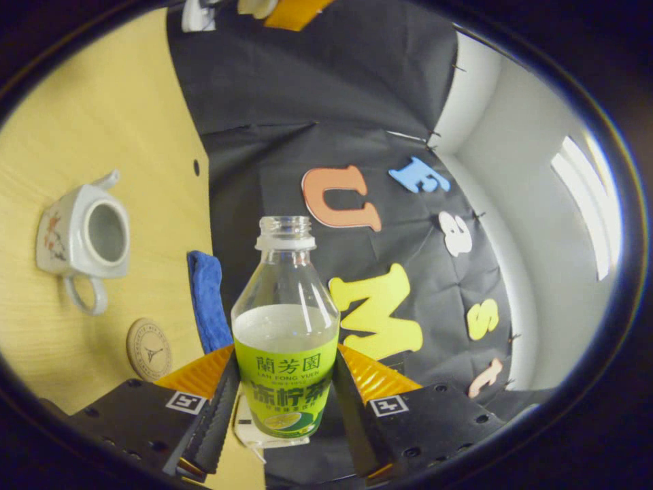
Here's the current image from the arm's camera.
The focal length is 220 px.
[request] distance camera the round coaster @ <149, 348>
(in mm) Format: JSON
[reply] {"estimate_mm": 177}
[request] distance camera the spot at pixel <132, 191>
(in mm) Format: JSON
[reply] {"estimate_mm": 221}
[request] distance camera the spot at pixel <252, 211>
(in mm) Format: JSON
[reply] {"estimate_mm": 742}
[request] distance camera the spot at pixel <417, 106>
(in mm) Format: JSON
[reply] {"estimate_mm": 1052}
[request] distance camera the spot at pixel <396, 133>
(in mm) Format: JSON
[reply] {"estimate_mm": 1238}
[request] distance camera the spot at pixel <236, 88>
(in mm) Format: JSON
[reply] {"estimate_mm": 634}
